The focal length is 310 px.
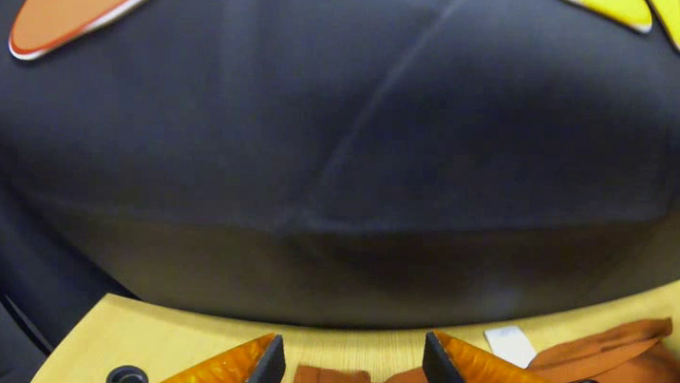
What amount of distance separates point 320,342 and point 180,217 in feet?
0.712

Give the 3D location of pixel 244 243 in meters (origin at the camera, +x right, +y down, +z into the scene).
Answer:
(-0.069, 0.041, 0.207)

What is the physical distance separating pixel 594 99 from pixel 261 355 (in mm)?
259

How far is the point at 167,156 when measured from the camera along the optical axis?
0.180 metres

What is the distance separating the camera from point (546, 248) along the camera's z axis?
19.4 cm

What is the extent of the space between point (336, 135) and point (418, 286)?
0.146 meters

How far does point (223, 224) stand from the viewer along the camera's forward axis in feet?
0.653

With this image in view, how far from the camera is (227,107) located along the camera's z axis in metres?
0.168

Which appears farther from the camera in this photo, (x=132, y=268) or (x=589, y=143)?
(x=132, y=268)

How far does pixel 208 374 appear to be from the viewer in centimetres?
8.9

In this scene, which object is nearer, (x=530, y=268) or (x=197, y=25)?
(x=197, y=25)

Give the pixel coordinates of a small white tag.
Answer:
(510, 343)

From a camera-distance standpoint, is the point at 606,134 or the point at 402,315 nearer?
the point at 606,134

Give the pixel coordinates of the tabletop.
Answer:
[134,332]

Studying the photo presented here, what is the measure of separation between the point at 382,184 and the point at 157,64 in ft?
0.573

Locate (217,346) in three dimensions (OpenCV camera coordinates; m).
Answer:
(-0.146, 0.199, 0.289)

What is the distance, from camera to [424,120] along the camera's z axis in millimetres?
161

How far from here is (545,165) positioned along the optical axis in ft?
0.540

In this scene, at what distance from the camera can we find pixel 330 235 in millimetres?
198
